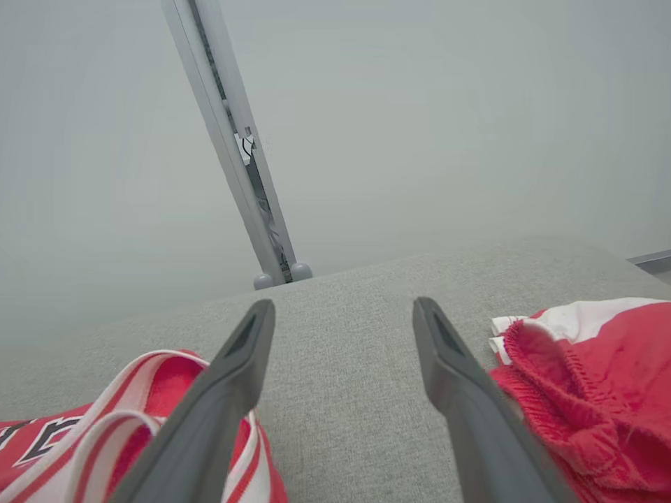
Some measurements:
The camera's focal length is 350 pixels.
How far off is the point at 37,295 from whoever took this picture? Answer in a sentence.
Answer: Judging by eye, the point at 37,295 is 65.7 cm from the camera.
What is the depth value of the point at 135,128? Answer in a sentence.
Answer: The distance from the camera to the point at 135,128 comes out to 56.0 cm.
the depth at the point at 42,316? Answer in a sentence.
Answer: From where the picture was taken, the point at 42,316 is about 67.5 cm away.
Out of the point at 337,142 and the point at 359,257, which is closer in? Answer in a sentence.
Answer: Checking the point at 337,142 against the point at 359,257, the one with less depth is the point at 337,142.
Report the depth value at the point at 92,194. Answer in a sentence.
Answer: The z-distance from the camera to the point at 92,194 is 59.3 cm.
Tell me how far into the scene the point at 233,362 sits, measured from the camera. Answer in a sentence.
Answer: From where the picture was taken, the point at 233,362 is about 7.7 cm away.
